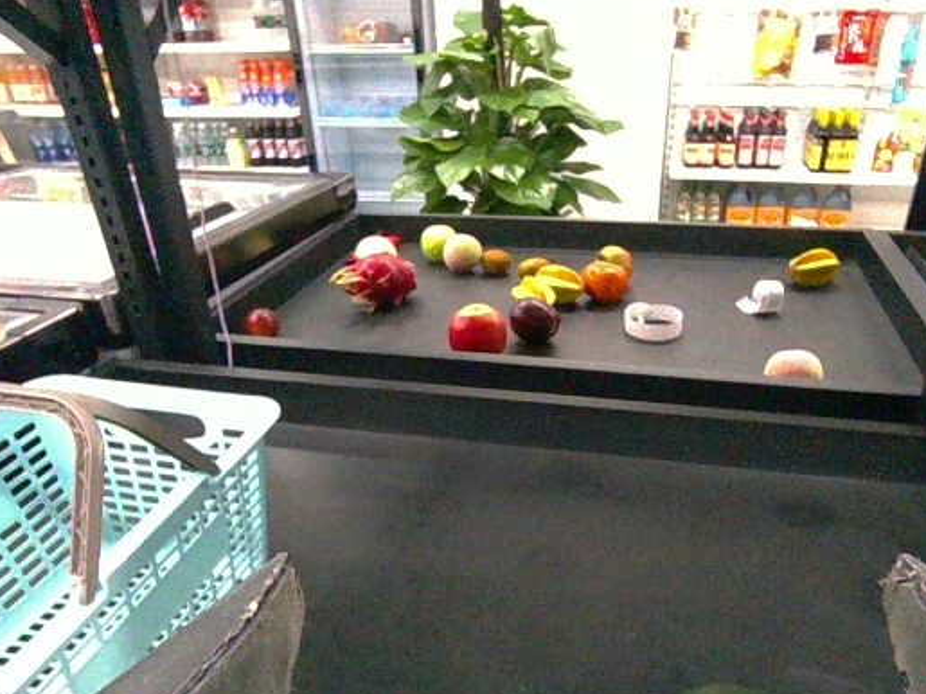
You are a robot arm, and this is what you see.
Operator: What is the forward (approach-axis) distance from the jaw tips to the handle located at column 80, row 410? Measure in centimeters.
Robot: Looks like 29.3 centimeters.
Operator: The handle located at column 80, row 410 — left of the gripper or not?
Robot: Yep
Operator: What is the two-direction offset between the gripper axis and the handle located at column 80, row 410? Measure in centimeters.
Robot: Move 27.3 centimeters left and 14.4 centimeters down.
